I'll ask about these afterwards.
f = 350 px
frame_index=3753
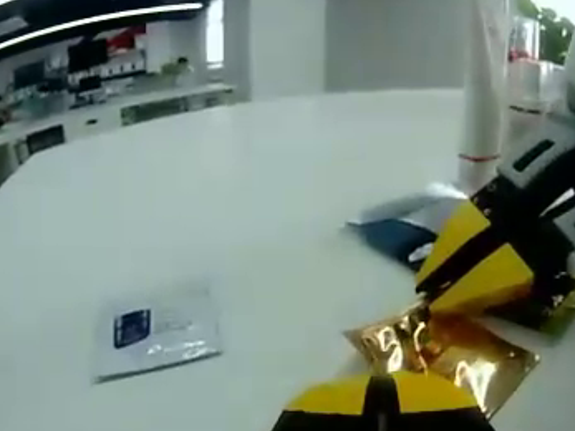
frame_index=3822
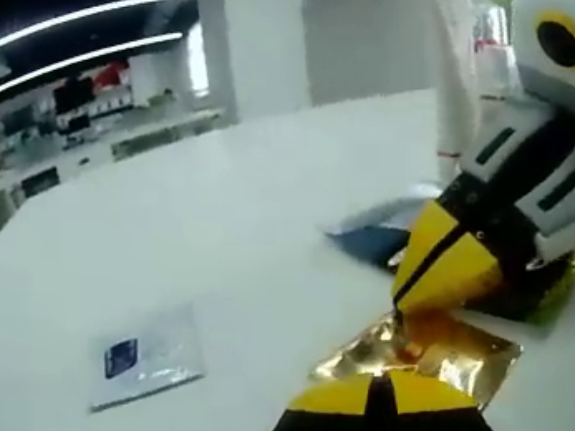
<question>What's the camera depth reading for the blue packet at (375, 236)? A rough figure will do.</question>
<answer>0.21 m</answer>
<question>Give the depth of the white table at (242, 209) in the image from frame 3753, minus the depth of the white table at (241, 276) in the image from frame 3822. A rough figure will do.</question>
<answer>0.06 m</answer>
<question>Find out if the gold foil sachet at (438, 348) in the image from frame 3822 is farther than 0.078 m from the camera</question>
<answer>yes</answer>
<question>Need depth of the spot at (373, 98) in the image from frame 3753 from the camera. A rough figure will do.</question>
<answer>0.89 m</answer>
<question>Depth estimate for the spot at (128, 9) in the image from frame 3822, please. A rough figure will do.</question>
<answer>3.89 m</answer>
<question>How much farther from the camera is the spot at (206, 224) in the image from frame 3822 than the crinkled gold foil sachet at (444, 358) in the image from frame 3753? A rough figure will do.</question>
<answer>0.18 m</answer>
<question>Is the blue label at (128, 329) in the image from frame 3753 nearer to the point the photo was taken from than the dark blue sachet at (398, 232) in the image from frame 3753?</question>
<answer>yes</answer>
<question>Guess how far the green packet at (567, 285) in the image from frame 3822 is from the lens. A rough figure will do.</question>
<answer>0.13 m</answer>
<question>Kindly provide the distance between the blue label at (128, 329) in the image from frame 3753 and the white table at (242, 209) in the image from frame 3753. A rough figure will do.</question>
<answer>0.14 m</answer>
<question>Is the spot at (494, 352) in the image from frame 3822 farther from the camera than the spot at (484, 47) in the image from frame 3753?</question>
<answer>no</answer>
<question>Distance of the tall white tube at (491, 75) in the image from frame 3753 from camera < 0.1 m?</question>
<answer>no</answer>
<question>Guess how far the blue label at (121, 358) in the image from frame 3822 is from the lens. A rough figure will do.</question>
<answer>0.15 m</answer>
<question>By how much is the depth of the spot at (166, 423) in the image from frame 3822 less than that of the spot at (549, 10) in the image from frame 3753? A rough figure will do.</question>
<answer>0.62 m</answer>
